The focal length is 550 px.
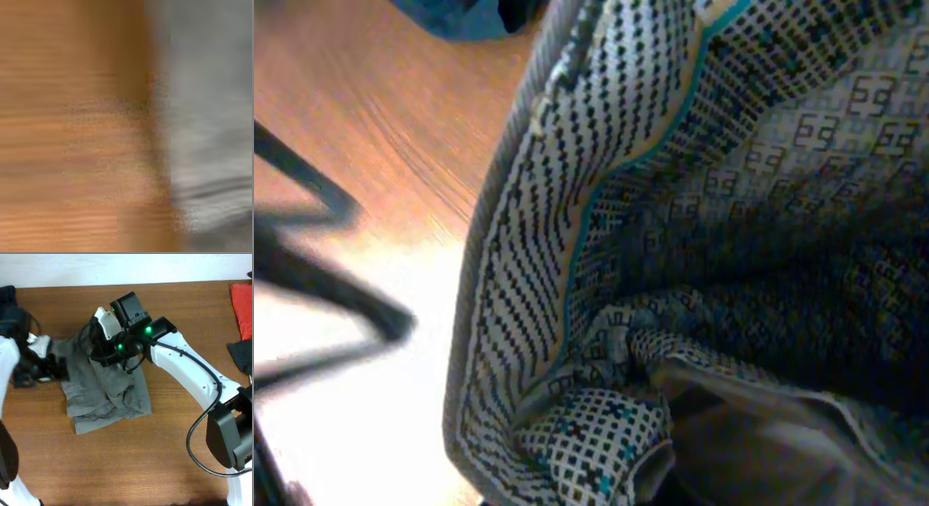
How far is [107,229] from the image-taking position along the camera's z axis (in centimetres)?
21.4

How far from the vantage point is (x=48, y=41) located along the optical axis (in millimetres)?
191

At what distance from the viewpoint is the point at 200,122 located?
0.672 feet

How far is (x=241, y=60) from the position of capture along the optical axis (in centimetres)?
20.1

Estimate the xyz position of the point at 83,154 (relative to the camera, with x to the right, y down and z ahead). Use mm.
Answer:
(-15, 11, 204)

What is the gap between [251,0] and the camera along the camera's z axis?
0.20 meters

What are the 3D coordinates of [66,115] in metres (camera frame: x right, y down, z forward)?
(-0.020, -0.003, 0.199)

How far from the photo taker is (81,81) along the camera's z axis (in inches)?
7.72

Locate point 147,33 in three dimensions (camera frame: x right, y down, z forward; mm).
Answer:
(8, -32, 194)

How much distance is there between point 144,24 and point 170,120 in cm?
3.6

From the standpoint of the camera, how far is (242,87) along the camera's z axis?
204 mm

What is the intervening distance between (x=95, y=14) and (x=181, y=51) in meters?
0.03

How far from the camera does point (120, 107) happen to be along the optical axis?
201mm

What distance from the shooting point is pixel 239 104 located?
0.673 ft
